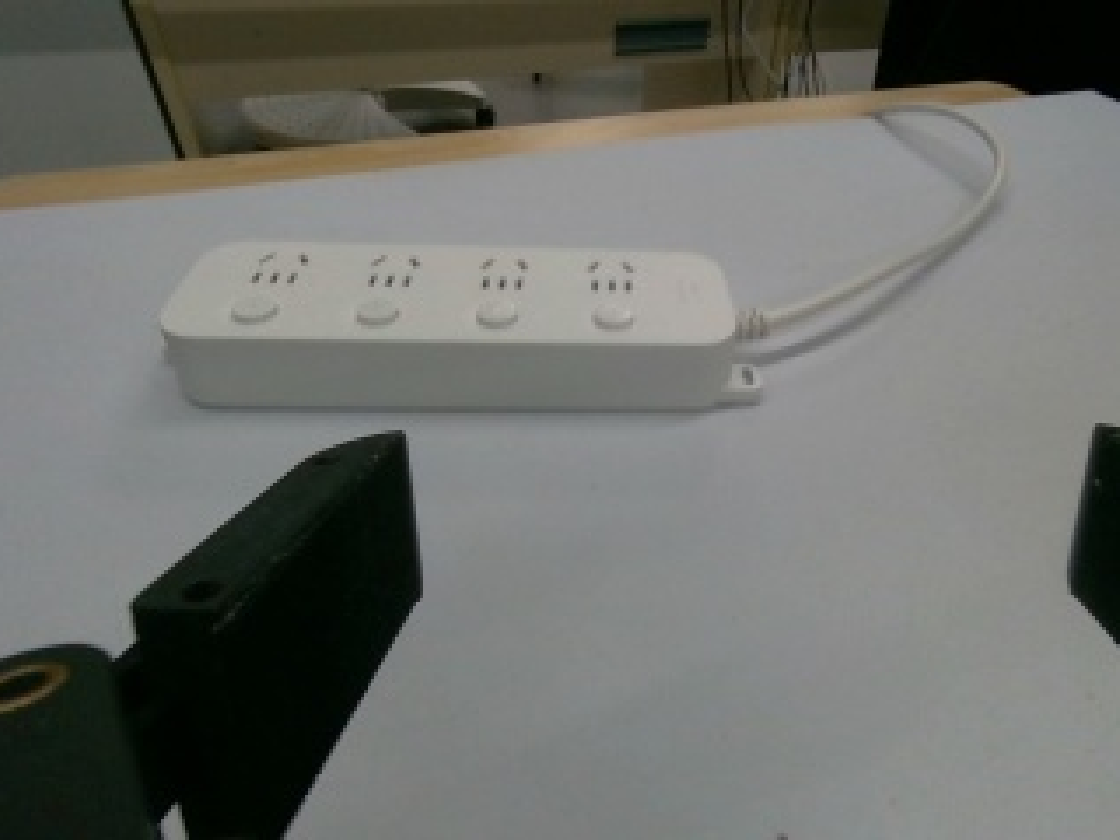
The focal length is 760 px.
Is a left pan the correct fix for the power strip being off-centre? yes
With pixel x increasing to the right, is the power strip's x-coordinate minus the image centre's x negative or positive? negative
